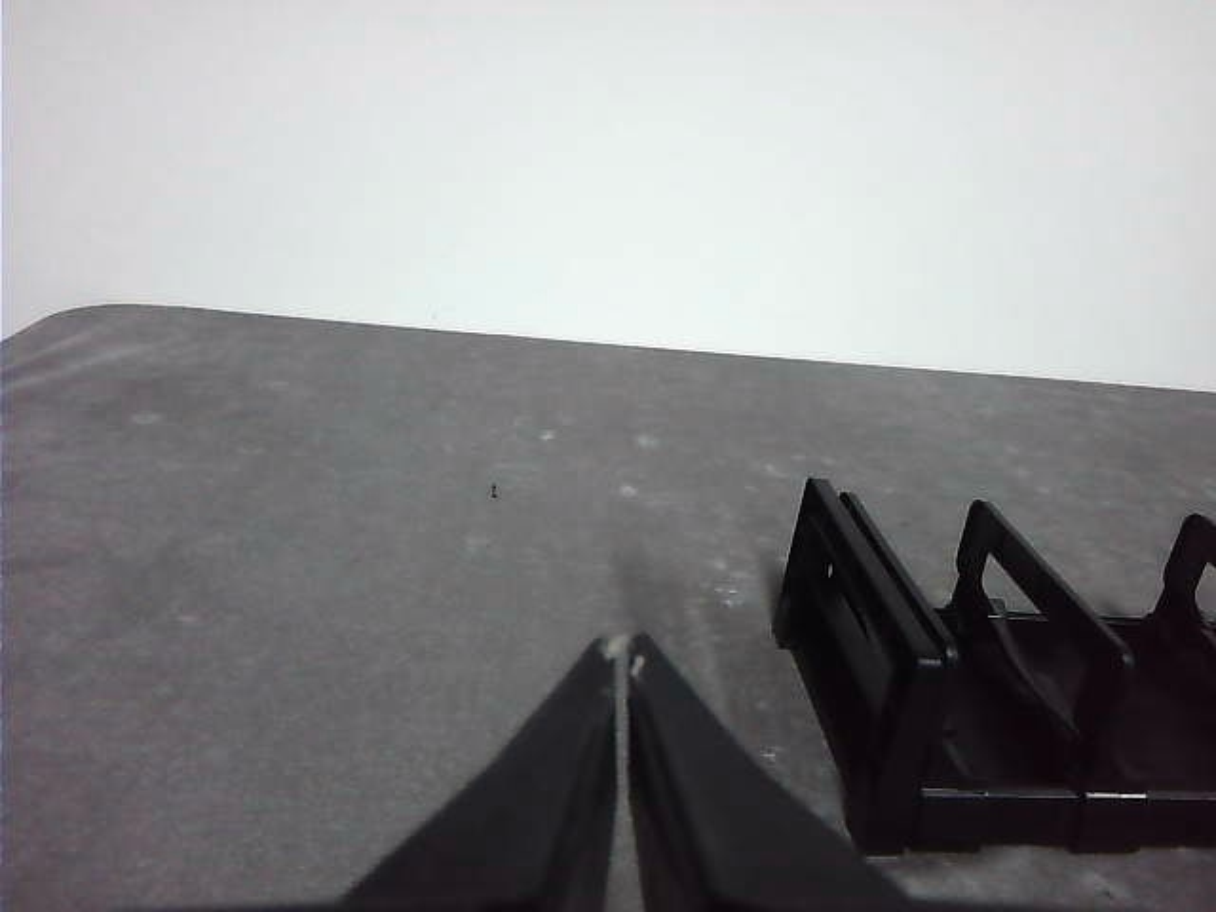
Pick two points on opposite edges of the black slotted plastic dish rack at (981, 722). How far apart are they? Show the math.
Physical size ≈ 12.3 cm
Edge pixels: (994, 508), (994, 842)
Apparent size = 842 − 508 = 334 px
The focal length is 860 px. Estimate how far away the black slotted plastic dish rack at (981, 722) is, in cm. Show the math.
Depth = focal length × physical size / apparent size = 860 × 12.3 / 334 = 31.7 cm
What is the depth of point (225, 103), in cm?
63.8
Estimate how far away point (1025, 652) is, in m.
0.343
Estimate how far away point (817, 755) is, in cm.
32.0
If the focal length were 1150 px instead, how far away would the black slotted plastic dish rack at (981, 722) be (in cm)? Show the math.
Depth = focal length × physical size / apparent size = 1150 × 12.3 / 334 = 42.4 cm
